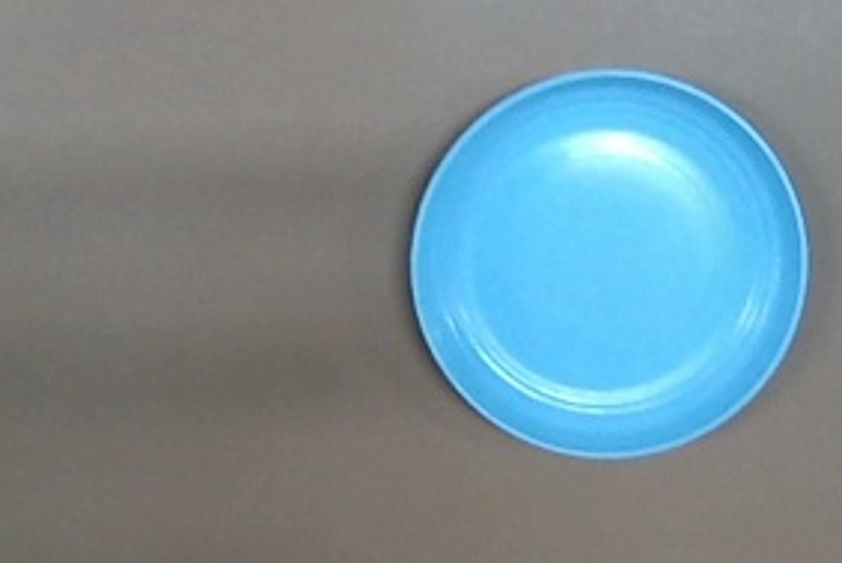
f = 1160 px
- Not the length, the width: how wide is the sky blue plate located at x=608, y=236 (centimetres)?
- 19.8cm.
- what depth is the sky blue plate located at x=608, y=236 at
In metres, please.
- 0.593m.
